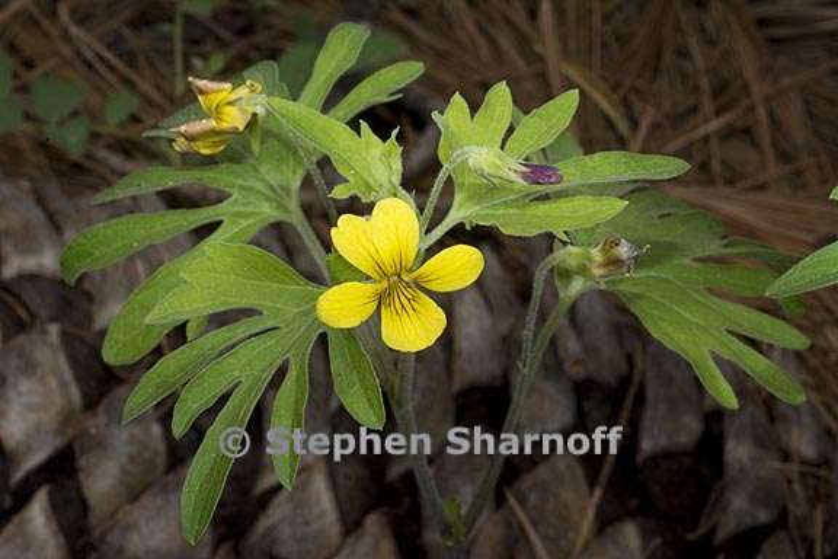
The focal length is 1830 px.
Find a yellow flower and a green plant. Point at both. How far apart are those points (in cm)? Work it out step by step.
Yellow flower: at (394, 277), depth: about 23.8 cm
Green plant: at (394, 256), depth: about 23.5 cm
Gap across the image: about 0.3 cm
Depth gap = 23.8 - 23.5 = 0.3 cm
Total distance = sqrt(gap across the image^2 + depth gap^2) = sqrt(0.3^2 + 0.3^2) = 0.4 cm
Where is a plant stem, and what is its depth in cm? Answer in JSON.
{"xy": [524, 382], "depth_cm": 27.1}
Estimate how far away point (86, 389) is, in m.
0.29
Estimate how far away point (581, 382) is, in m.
0.31
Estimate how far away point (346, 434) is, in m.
0.30
